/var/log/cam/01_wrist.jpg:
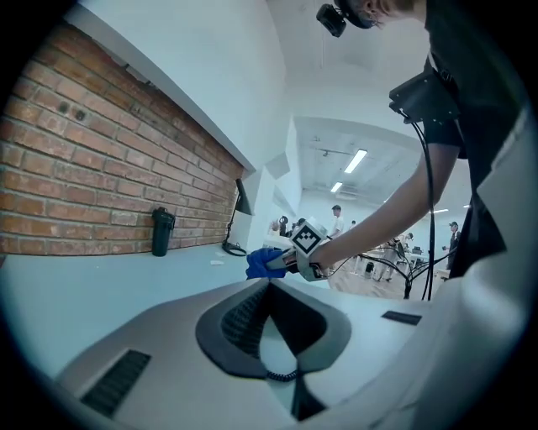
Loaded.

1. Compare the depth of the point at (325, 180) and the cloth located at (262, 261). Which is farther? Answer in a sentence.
I'd go with the point at (325, 180).
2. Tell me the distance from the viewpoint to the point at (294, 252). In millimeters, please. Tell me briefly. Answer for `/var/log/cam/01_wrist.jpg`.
Depth: 317 mm.
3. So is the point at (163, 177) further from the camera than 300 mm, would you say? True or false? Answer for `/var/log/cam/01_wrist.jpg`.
True.
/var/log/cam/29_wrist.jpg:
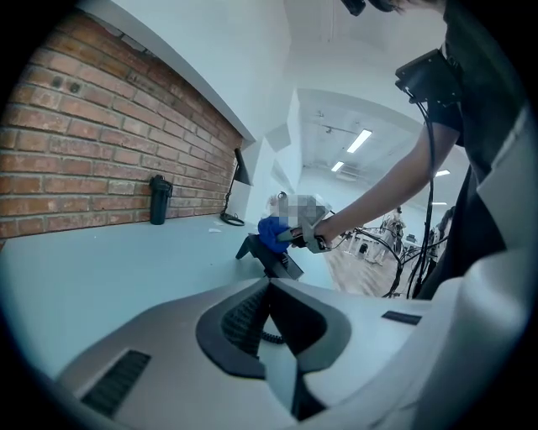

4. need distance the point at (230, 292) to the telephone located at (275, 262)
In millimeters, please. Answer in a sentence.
It's about 295 mm.
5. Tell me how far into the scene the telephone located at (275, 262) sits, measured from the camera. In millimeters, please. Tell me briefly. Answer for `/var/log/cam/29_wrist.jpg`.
Maybe 356 mm.
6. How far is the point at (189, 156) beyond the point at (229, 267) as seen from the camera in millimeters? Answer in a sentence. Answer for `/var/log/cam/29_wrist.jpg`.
The point at (189, 156) is 232 mm farther back.
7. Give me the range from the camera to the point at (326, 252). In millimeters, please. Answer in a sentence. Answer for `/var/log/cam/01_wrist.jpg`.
Its depth is about 294 mm.
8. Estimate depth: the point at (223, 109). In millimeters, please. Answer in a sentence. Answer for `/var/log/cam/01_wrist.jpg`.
I'd say 544 mm.
